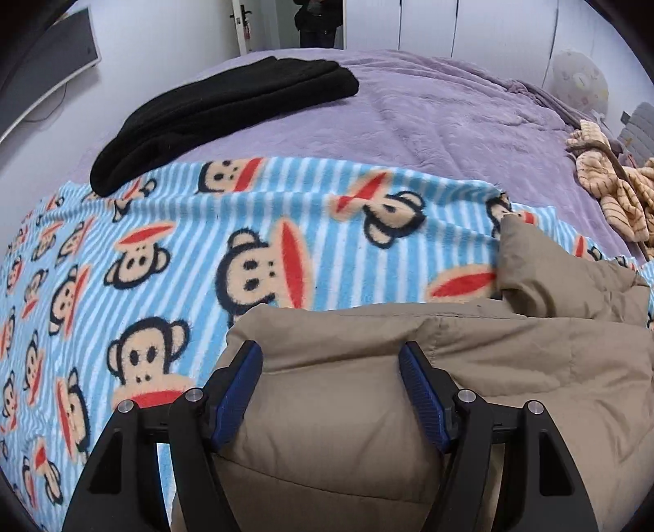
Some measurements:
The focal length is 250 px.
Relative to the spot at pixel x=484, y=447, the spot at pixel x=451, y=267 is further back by 4.9 inches.
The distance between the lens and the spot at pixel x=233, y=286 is 6.5 inches.
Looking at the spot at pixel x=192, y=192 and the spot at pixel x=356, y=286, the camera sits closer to the spot at pixel x=356, y=286.
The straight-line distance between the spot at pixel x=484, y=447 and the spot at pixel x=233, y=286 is 6.5 inches.
